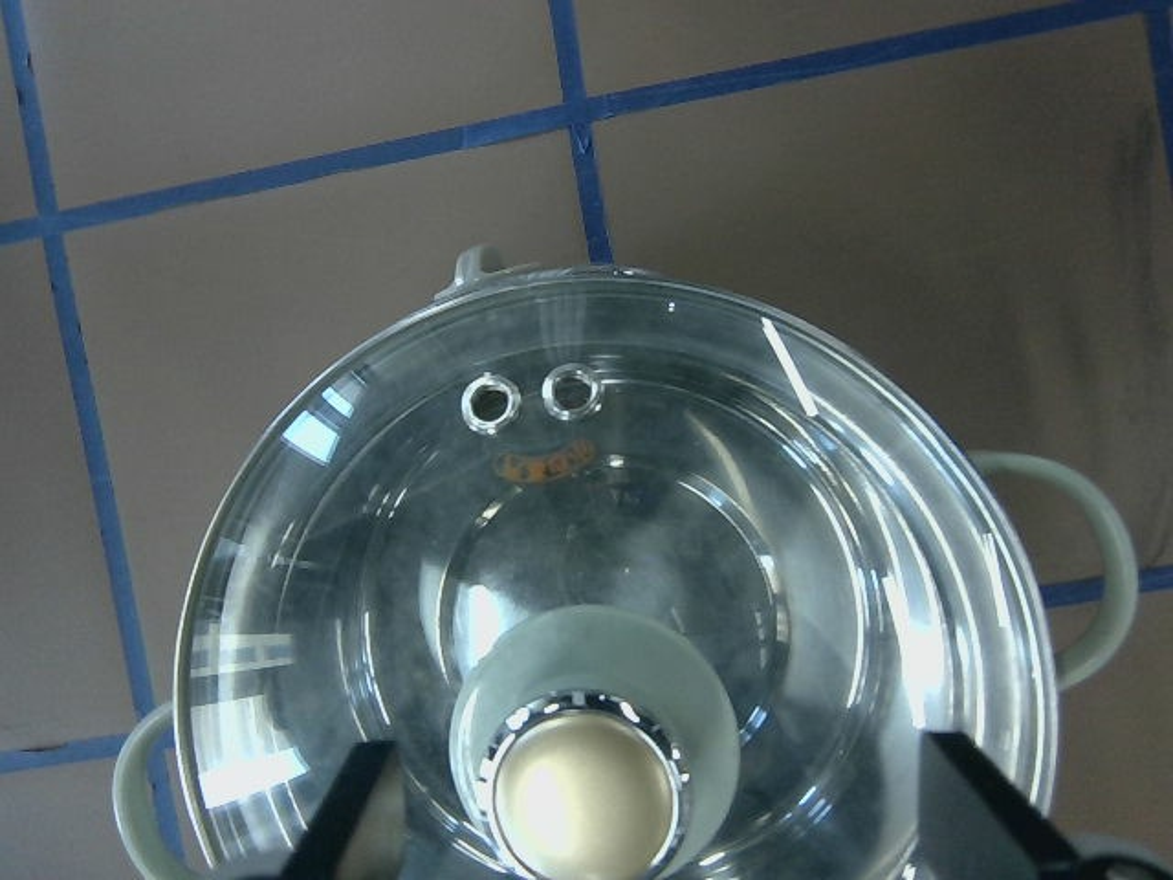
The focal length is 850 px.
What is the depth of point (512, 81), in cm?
36.3
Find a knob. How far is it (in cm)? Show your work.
Position in the image: (587, 791)
Edge pixels: (490, 795), (677, 795)
Size in pixels = 677 - 490 = 187 px
Physical size ~ 3.9 cm
Depth = focal length * physical size / size in pixels = 850 * 3.9 / 187 = 17.7 cm
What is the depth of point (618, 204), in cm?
36.2
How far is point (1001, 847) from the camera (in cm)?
11.5
